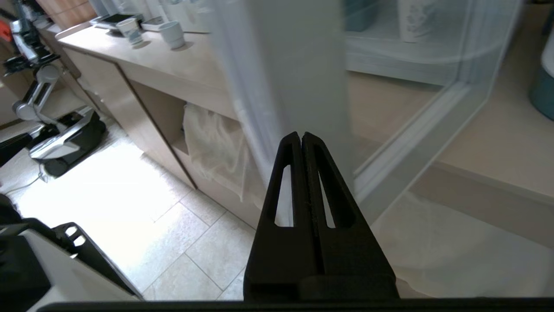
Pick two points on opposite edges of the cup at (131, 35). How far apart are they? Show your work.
True size ≈ 10.2 cm
Edge pixels: (125, 19), (135, 44)
Size in pixels = √((135 - 125)² + (44 - 19)²) = 27 px
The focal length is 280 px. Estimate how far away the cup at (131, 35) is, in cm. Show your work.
Distance from the camera = focal length · true size / size in pixels = 280 · 10.2 / 27 = 105.8 cm
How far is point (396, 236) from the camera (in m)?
0.733
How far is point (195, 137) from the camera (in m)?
1.324
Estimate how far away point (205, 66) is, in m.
0.816
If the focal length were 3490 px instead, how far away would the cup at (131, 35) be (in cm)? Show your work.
Distance from the camera = focal length · true size / size in pixels = 3490 · 10.2 / 27 = 1318.4 cm
